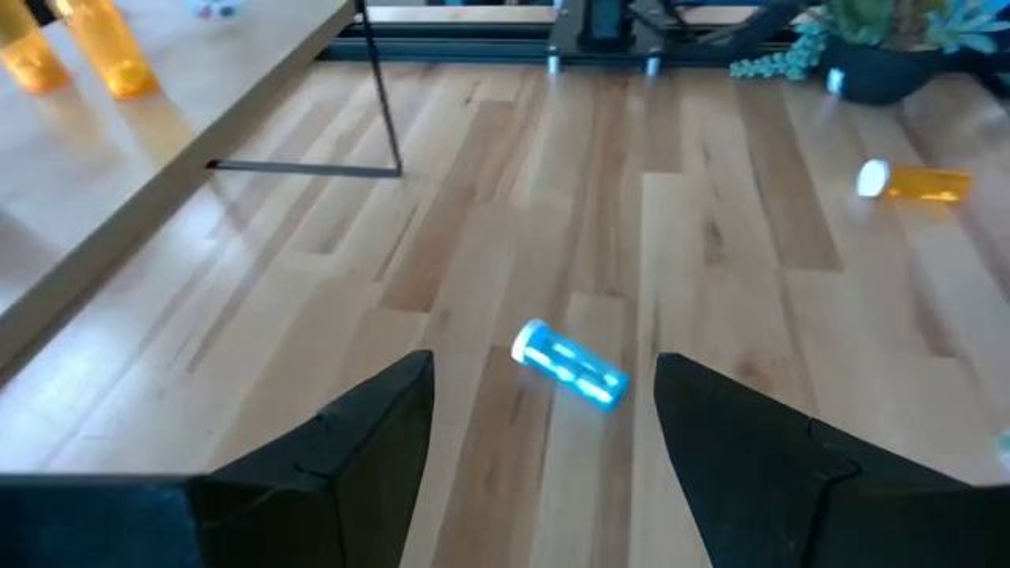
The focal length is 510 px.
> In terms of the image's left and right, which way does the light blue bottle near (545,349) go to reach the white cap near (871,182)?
Right.
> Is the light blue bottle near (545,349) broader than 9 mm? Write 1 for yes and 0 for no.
1
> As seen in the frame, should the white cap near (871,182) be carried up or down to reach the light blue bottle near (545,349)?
Down.
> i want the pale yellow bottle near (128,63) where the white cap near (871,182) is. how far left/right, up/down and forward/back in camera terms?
Right 462 mm; down 30 mm; forward 133 mm.
